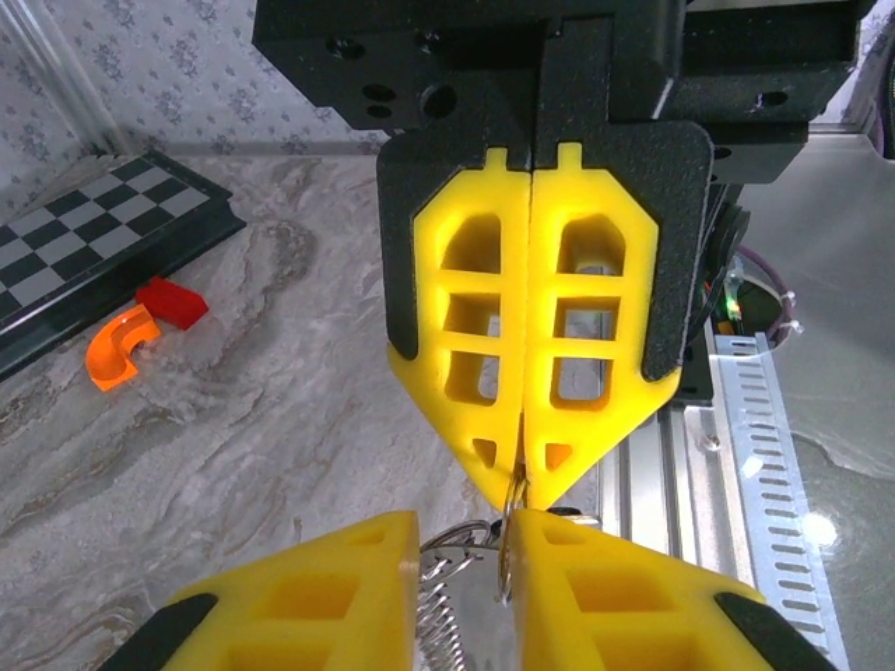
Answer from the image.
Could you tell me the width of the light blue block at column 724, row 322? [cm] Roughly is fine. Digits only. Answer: Not found.
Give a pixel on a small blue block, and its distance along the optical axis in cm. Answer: No small blue block in this image.
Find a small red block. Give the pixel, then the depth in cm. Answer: column 171, row 299, 51 cm
